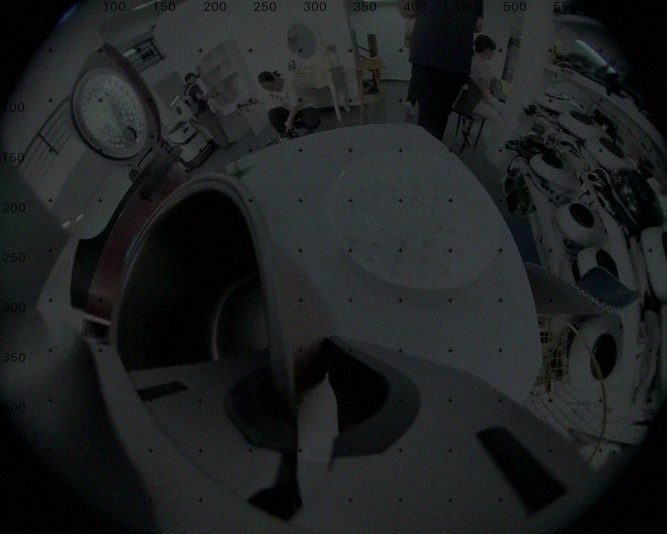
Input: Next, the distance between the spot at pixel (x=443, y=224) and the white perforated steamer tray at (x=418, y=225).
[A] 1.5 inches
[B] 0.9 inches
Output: [A] 1.5 inches
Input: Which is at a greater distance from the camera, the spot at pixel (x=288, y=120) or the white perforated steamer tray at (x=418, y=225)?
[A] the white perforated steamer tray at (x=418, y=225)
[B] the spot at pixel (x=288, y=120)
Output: [B] the spot at pixel (x=288, y=120)
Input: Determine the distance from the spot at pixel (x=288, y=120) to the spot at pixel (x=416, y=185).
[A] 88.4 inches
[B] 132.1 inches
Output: [A] 88.4 inches
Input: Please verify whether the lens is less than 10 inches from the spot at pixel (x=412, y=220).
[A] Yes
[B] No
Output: [A] Yes
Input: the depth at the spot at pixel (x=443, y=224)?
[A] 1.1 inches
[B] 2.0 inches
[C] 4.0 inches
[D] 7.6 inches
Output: [D] 7.6 inches
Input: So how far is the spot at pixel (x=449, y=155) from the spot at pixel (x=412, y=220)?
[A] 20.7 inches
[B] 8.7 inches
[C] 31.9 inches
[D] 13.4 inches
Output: [B] 8.7 inches
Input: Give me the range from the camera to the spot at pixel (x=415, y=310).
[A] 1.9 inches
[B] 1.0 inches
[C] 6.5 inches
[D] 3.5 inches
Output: [C] 6.5 inches
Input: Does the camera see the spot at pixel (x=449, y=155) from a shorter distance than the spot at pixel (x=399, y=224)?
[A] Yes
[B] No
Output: [B] No
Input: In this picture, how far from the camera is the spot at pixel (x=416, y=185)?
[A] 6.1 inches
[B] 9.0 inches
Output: [B] 9.0 inches
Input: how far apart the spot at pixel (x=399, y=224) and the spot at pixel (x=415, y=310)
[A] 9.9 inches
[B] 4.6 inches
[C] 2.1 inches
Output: [B] 4.6 inches
